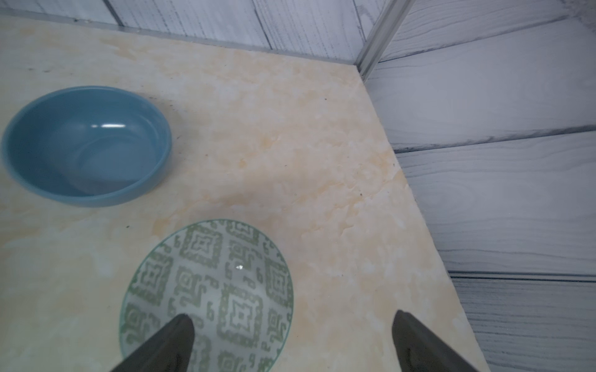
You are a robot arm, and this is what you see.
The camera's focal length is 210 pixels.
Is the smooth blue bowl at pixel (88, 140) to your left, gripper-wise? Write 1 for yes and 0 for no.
1
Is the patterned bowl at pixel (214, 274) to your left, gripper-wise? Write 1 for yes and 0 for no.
1
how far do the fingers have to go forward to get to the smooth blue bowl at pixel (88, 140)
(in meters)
0.150 m
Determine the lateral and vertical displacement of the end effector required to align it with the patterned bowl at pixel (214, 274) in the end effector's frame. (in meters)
left: 0.076 m, then down: 0.061 m
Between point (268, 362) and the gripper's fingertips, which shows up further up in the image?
the gripper's fingertips
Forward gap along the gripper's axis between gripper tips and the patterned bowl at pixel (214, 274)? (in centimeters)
8.0 cm
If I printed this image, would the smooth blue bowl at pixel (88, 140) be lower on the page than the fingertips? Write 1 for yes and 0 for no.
0
